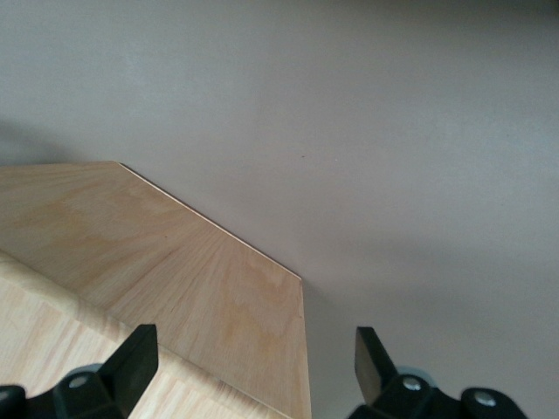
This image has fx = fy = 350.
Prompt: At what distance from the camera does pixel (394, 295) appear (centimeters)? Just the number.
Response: 52.7

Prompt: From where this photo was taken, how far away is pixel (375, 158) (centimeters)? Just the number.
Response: 49.3

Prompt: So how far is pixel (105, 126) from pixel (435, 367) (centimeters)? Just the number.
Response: 62.4

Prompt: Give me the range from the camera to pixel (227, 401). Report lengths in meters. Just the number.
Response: 0.232

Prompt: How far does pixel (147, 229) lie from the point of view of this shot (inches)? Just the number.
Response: 14.7

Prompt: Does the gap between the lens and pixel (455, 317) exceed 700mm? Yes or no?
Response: No

